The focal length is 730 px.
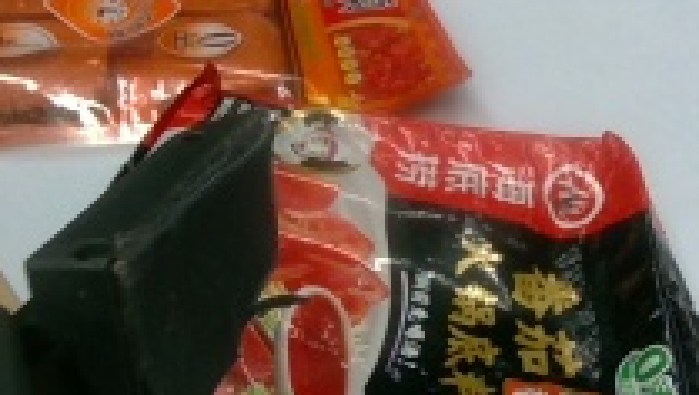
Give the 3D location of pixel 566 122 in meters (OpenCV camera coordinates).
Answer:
(0.110, -0.038, 0.357)

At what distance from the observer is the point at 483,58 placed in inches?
15.66

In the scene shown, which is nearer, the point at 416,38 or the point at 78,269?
the point at 78,269

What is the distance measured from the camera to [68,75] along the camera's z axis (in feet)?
1.134

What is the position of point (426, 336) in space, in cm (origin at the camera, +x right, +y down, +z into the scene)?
(2.6, 4.6, 24.6)

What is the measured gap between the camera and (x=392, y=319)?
0.251 meters

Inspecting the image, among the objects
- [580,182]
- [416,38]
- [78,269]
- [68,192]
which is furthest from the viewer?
[416,38]

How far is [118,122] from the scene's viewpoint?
0.340 m

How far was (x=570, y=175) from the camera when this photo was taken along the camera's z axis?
29.3 centimetres

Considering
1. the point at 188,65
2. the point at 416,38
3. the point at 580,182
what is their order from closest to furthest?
1. the point at 580,182
2. the point at 188,65
3. the point at 416,38

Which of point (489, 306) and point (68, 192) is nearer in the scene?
point (489, 306)

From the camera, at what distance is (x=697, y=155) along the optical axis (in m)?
0.338

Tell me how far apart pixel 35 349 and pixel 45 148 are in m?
0.290

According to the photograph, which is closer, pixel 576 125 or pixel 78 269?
pixel 78 269

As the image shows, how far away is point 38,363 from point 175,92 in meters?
0.286

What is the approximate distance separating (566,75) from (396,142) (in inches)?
5.44

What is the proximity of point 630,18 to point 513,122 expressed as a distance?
0.147 m

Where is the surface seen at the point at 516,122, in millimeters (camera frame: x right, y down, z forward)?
(84, -37, 356)

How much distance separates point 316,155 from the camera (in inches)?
11.63

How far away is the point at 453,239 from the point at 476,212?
0.056 feet

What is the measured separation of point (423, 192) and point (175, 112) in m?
0.103

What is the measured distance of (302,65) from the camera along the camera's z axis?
0.365m

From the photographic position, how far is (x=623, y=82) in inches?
15.11
